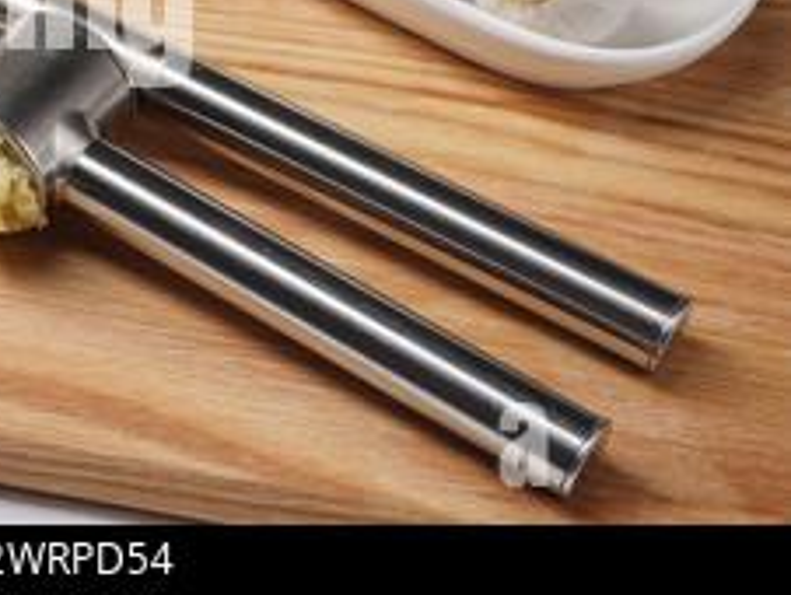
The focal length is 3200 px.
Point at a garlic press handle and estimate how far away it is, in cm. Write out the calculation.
Location: (428, 215)
Edge pixels: (162, 82), (673, 334)
Apparent size = √((673 - 162)² + (334 - 82)²) = 570 px
Actual size ≈ 12.2 cm
Depth = focal length · actual size / apparent size = 3200 · 12.2 / 570 = 68.5 cm
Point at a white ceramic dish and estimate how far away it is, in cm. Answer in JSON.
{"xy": [484, 40], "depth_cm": 72.8}
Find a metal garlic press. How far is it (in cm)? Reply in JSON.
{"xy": [267, 274], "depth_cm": 66.8}
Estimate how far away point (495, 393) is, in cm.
64.6
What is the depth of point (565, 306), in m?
0.674
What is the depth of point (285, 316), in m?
0.665
